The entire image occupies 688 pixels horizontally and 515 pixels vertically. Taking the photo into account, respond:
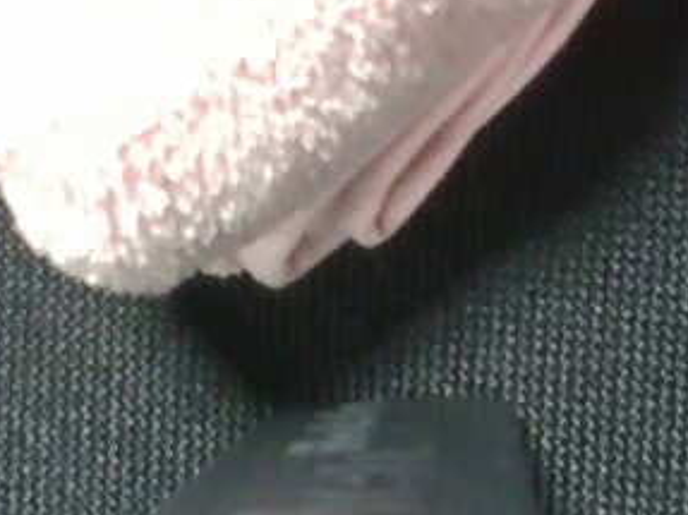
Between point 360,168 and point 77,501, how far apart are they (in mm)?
67

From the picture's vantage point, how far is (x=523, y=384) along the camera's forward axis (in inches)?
7.45

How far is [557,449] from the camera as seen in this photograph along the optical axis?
0.189 m

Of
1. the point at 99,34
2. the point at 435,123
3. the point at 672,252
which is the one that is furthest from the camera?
the point at 672,252

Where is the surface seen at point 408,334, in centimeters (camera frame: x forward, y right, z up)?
(19.0, 0.8, -1.0)

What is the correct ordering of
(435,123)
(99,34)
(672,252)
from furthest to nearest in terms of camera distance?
1. (672,252)
2. (435,123)
3. (99,34)

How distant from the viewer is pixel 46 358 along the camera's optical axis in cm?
19.5

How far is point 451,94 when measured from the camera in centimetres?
15.8

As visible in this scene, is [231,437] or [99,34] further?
[231,437]

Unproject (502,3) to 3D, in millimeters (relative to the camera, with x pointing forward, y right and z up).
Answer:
(134, 14, 23)

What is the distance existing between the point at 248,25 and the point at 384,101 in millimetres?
18

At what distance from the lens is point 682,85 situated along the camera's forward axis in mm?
186

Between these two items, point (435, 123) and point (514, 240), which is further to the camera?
point (514, 240)

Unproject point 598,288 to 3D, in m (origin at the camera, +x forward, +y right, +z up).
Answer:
(0.188, 0.033, -0.004)

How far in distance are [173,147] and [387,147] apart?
37 millimetres

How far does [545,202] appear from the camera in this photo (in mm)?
188

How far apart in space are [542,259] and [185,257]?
0.065m

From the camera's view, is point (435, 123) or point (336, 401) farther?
point (336, 401)

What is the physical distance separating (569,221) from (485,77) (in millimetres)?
34

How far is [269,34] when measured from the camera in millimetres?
124

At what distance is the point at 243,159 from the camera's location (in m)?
0.131

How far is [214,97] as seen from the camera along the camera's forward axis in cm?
12.6
